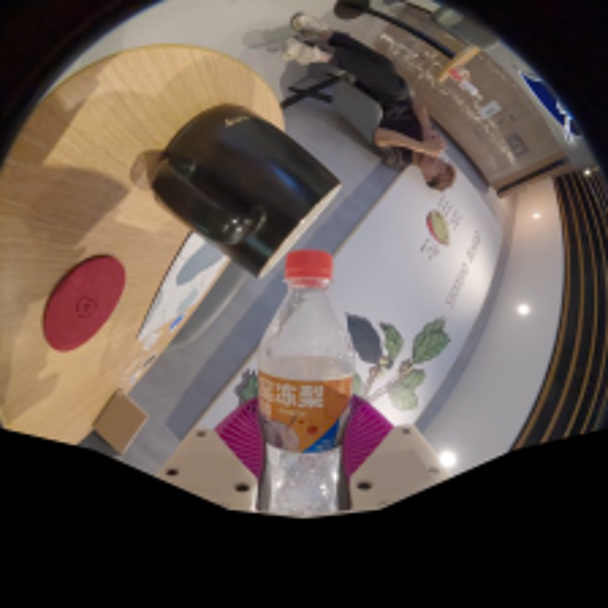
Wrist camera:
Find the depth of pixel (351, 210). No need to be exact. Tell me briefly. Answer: Close to 1.4 m.
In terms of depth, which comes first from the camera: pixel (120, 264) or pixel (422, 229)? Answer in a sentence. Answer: Pretty sure it's pixel (120, 264).
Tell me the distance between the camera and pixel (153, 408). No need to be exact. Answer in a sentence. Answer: Pixel (153, 408) sits about 1.2 m away.
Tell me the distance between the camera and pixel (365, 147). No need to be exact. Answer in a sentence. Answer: I'd say 1.4 m.
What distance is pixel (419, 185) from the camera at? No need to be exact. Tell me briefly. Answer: Somewhere near 1.5 m.
